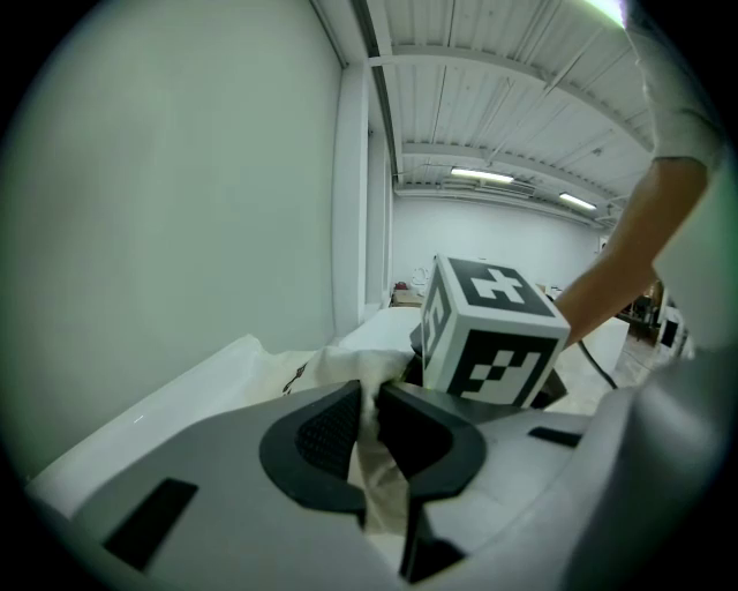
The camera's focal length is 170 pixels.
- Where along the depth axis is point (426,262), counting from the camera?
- 4.37 metres
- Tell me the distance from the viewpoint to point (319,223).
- 0.85 metres
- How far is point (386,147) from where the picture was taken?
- 2.10 metres
